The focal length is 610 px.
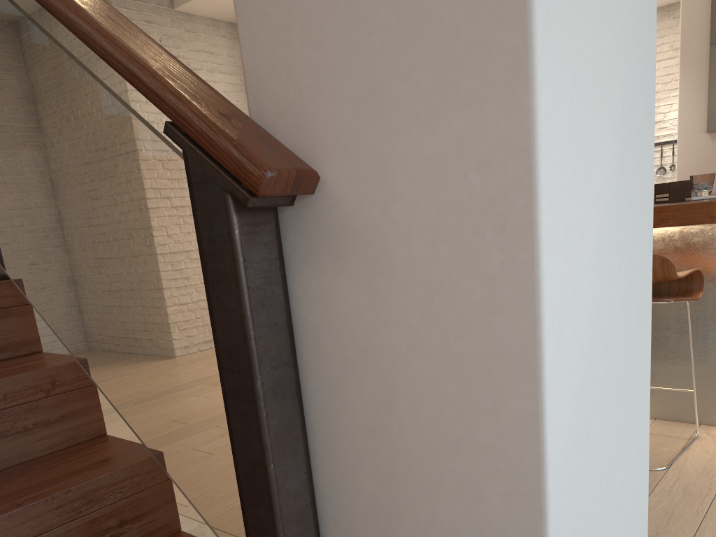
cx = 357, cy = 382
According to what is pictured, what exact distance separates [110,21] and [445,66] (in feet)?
1.95

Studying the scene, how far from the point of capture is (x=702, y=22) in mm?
3911

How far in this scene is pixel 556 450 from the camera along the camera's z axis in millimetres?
755

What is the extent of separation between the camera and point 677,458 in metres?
2.27

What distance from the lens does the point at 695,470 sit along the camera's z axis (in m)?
2.16

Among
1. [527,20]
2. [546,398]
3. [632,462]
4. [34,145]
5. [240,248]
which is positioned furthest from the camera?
[34,145]

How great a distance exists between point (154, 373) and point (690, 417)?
2315mm

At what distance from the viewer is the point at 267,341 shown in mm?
910

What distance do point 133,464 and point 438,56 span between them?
3.12 ft

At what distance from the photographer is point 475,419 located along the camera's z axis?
2.58 feet

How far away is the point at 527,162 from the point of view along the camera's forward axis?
0.66 meters

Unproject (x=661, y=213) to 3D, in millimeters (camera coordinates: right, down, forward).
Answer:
(1049, -582, 2104)

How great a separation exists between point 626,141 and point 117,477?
1078 mm

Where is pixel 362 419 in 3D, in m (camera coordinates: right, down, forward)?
(0.01, 0.06, 0.91)

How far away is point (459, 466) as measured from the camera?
82 cm

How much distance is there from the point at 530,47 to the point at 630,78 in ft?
1.03

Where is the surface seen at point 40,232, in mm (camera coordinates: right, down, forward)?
(-675, -318, 1294)

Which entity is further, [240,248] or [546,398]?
[240,248]

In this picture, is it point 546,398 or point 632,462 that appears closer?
point 546,398

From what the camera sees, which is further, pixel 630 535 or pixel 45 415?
pixel 45 415

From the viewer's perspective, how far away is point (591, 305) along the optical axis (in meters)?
0.81

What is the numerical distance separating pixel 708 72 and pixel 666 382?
2573 mm

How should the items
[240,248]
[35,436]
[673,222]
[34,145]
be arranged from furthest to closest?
[673,222] → [35,436] → [34,145] → [240,248]
